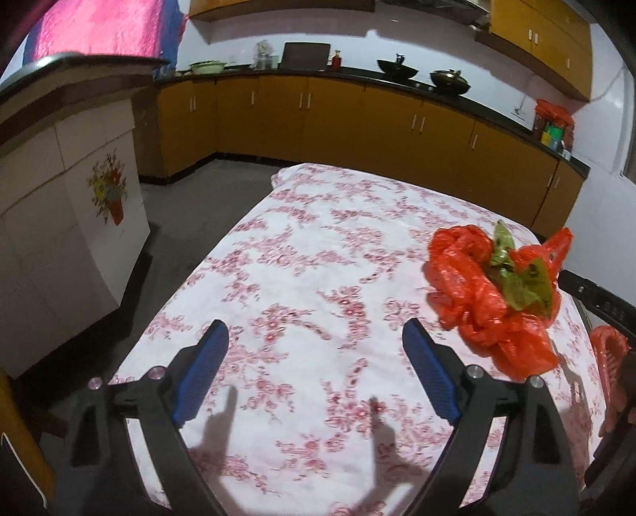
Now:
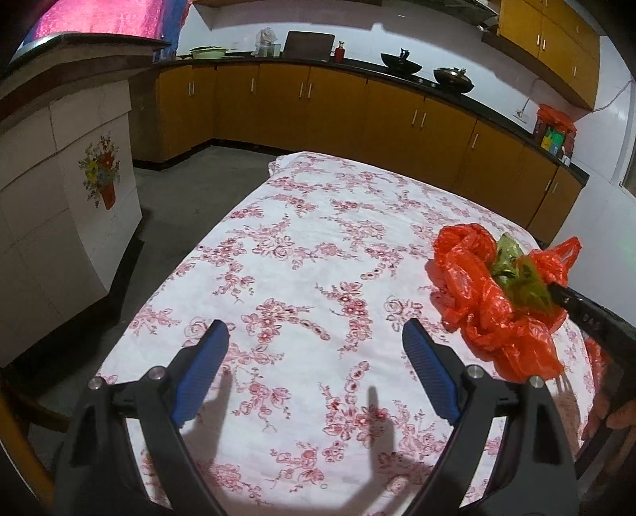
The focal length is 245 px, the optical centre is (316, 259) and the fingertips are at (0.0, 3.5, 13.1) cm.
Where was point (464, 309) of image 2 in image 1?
[459, 307]
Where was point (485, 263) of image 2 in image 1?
[478, 262]
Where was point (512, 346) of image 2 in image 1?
[508, 341]
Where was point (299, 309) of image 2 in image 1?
[302, 312]
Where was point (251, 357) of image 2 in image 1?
[258, 357]
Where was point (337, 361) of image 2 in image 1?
[337, 359]
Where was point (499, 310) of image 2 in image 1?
[492, 307]
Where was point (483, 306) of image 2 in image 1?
[476, 304]
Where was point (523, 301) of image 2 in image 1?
[518, 296]
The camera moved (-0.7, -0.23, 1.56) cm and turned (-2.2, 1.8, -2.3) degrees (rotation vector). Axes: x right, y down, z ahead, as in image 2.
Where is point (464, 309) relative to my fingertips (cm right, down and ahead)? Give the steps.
Same point in image 1: (459, 307)
Lens distortion: too large to triangulate
Estimated depth ≈ 17.9 cm
Right of the camera ≈ 12.7 cm
Down from the camera ≈ 4.2 cm
From the fingertips = (right, down, depth) − fingertips = (12.7, 4.2, 17.9) − (0.0, 3.5, 13.1) = (12.7, 0.7, 4.8) cm
Between the fingers? no
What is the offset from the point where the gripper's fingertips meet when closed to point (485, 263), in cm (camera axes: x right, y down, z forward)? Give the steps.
Same point in image 1: (478, 262)
Lens distortion: too large to triangulate
Estimated depth ≈ 21.8 cm
Right of the camera ≈ 18.1 cm
Down from the camera ≈ 0.4 cm
From the fingertips = (right, down, depth) − fingertips = (18.1, 0.4, 21.8) − (0.0, 3.5, 13.1) = (18.1, -3.1, 8.7) cm
Between the fingers? no
